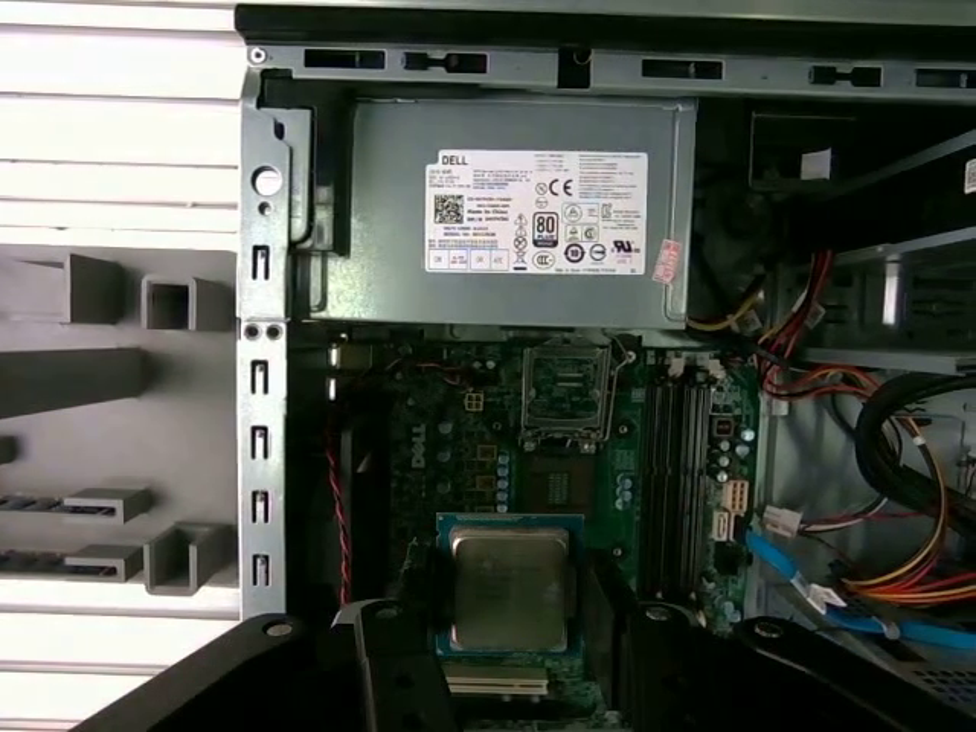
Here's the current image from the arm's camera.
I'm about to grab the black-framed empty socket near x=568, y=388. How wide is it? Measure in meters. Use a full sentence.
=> From the image, the width of the black-framed empty socket near x=568, y=388 is estimated at 0.050 m.
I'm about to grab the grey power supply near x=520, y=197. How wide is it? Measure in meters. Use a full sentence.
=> From the image, the width of the grey power supply near x=520, y=197 is estimated at 0.078 m.
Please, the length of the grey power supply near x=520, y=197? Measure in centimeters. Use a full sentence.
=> The longest side of the grey power supply near x=520, y=197 is approximately 11.9 cm.
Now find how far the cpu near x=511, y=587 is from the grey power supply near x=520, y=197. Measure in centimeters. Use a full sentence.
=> The grey power supply near x=520, y=197 and the cpu near x=511, y=587 sit about 13.0 cm from each other.
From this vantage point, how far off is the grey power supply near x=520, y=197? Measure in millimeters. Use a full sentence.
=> Looking through the camera, the grey power supply near x=520, y=197 is about 212 mm away.
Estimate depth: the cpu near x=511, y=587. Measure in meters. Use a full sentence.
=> The distance between the lens and the cpu near x=511, y=587 is 0.155 m.
